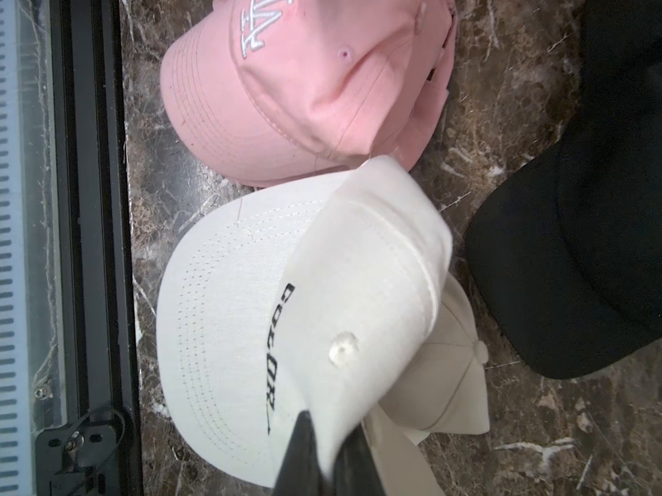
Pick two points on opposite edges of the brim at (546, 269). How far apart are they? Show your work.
Real size ≈ 17.2 cm
Edges: (501, 186), (600, 368)
Apparent size = √((600 - 501)² + (368 - 186)²) = 207 px
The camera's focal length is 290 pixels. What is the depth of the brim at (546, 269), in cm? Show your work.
Distance = focal length · real size / apparent size = 290 · 17.2 / 207 = 24.1 cm
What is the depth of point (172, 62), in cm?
22.1
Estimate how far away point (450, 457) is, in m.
0.26
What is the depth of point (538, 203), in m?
0.25
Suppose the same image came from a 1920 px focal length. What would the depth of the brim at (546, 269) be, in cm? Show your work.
Distance = focal length · real size / apparent size = 1920 · 17.2 / 207 = 159.5 cm
